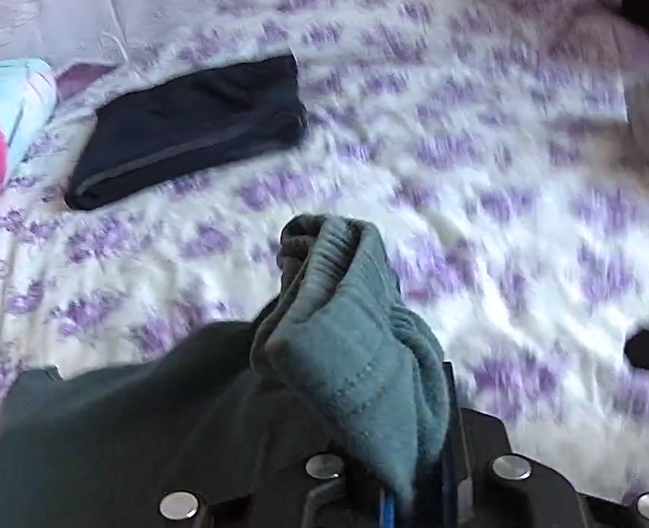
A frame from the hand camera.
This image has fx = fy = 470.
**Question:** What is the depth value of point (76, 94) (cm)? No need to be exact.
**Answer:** 67

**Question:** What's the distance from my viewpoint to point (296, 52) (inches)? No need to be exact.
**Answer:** 24

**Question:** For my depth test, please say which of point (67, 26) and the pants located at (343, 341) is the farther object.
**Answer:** point (67, 26)

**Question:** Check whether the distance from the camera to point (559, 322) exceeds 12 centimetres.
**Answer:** Yes

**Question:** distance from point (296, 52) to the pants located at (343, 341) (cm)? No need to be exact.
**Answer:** 61

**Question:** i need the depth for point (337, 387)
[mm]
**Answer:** 74

